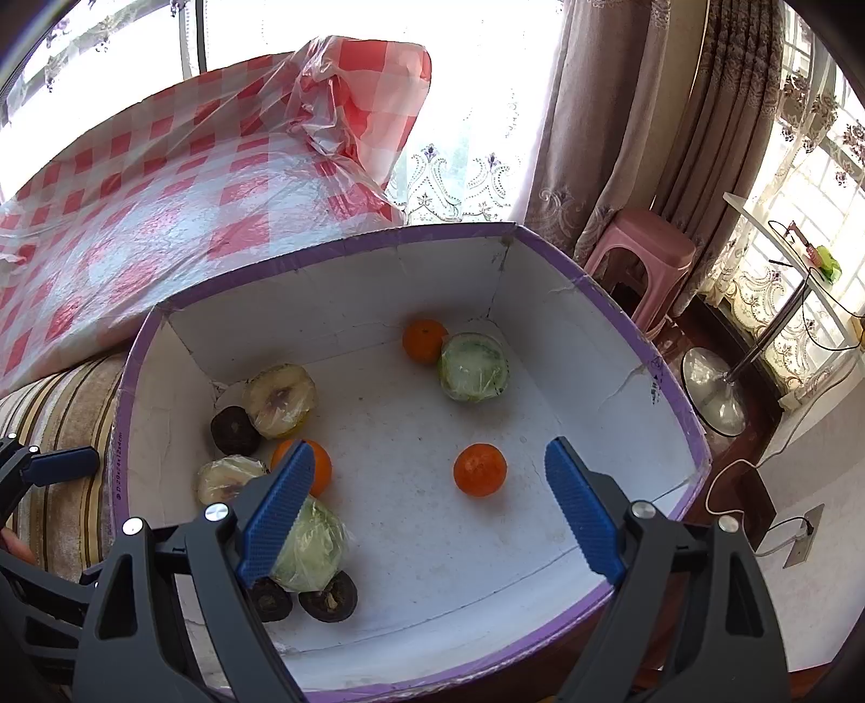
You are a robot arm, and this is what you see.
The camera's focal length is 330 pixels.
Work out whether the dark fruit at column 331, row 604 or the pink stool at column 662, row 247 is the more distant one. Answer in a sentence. Of the dark fruit at column 331, row 604 and the pink stool at column 662, row 247, the one farther from the camera is the pink stool.
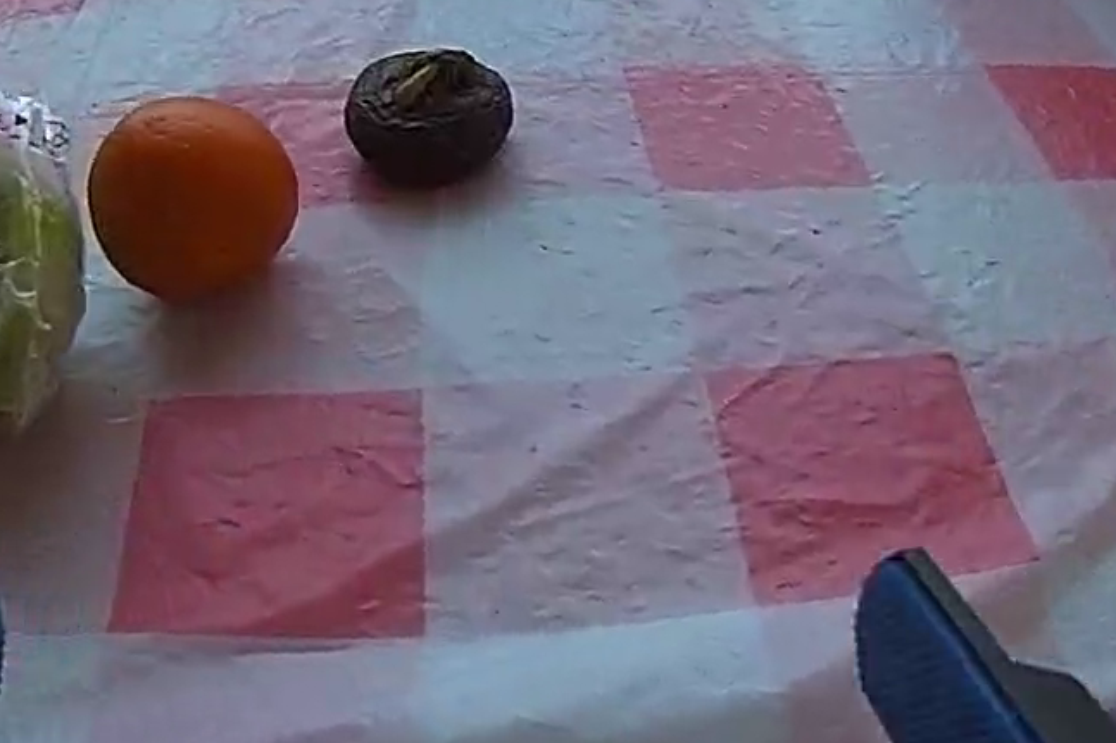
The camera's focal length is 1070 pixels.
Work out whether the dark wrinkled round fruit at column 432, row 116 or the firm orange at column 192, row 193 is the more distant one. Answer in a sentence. Of the dark wrinkled round fruit at column 432, row 116 and the firm orange at column 192, row 193, the one farther from the camera is the dark wrinkled round fruit.
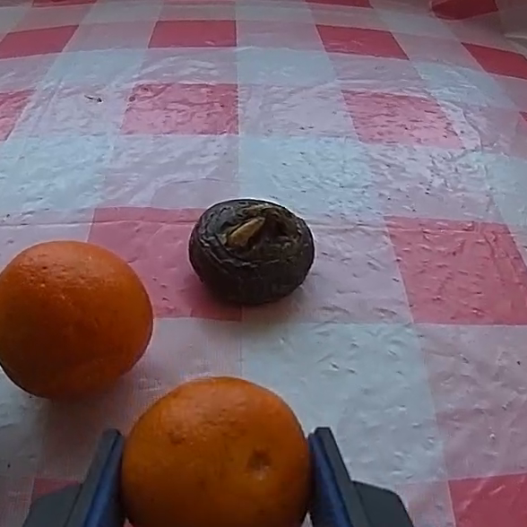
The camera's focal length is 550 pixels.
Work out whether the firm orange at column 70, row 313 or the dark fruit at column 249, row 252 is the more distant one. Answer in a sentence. Of the firm orange at column 70, row 313 and the dark fruit at column 249, row 252, the one farther from the camera is the dark fruit.
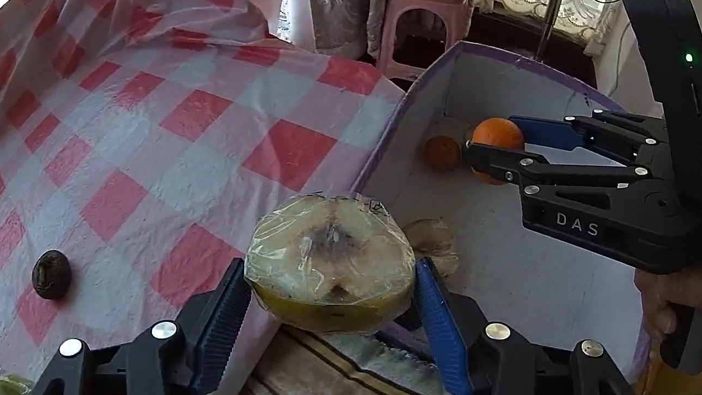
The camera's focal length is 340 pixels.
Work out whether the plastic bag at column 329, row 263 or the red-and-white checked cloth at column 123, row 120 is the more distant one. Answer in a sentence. Of the plastic bag at column 329, row 263 and the red-and-white checked cloth at column 123, row 120, the one farther from the camera is the red-and-white checked cloth.
